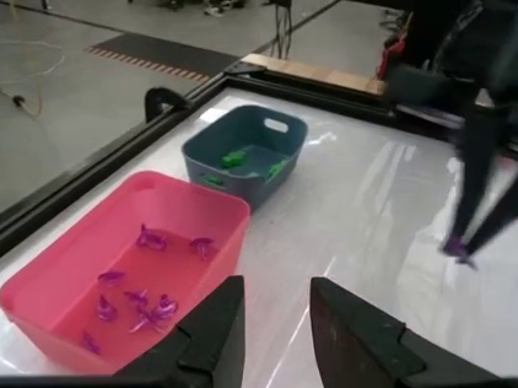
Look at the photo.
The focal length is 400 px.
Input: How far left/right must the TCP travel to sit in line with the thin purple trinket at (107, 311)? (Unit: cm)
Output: 12.6 cm left.
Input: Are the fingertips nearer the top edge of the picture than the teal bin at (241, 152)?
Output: No.
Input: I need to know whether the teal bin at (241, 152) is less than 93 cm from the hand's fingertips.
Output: Yes.
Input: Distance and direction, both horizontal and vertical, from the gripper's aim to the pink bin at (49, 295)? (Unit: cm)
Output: 16.8 cm left; 10.8 cm down.
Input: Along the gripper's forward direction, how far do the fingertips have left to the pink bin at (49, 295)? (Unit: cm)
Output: 18.5 cm.
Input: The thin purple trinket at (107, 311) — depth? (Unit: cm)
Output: 33.9 cm.
